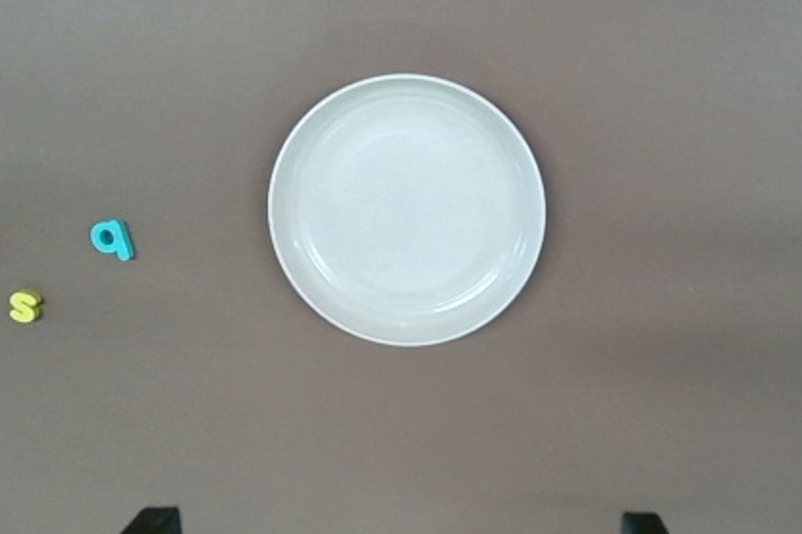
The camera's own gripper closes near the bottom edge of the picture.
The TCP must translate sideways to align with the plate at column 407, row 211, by 2.3cm left.
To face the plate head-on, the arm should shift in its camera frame up.
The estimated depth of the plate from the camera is 55.4cm.
